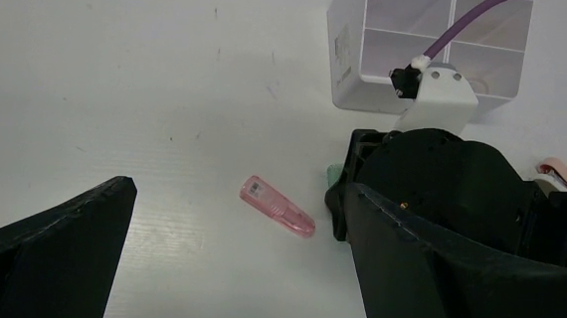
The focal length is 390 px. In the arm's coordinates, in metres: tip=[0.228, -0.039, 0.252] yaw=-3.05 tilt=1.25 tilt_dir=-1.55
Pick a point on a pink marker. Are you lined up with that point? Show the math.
Pink marker: pixel (256, 192)
Spot straight below the gripper: (194, 250)
Gap right in the picture ~ 0.056 m
Gap up in the picture ~ 0.057 m
Picture right, in the arm's axes = (cos(yaw), sin(yaw)) = (cos(-3.05), sin(-3.05)) = (-0.996, -0.091)
Picture up, in the arm's axes = (-sin(yaw), cos(yaw)) = (0.091, -0.996)
Move = gap right * picture right + gap up * picture up = 0.056 * (-0.996, -0.091) + 0.057 * (0.091, -0.996) = (-0.051, -0.062) m
New position = tip + move = (0.228, -0.039) + (-0.051, -0.062) = (0.177, -0.101) m
Distance to move = sqrt((-0.051)**2 + (-0.062)**2) = 0.080 m
Lined up (within 0.02 m)? 0.080 >= 0.02, so no
